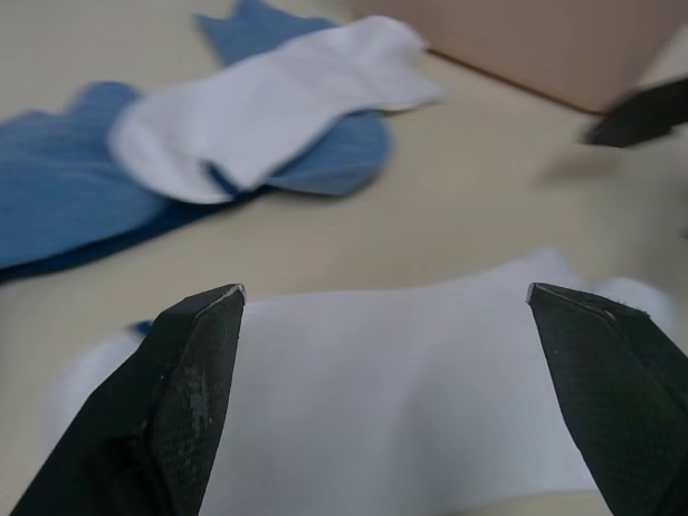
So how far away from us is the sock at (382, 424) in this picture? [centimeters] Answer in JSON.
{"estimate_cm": 13.8}

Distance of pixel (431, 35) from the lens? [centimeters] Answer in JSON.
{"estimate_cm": 31.8}

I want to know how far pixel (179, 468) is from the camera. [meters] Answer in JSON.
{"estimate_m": 0.064}

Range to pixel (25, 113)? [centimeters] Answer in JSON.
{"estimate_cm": 19.7}

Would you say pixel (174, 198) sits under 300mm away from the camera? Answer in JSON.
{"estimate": true}

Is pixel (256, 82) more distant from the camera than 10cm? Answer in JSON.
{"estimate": true}

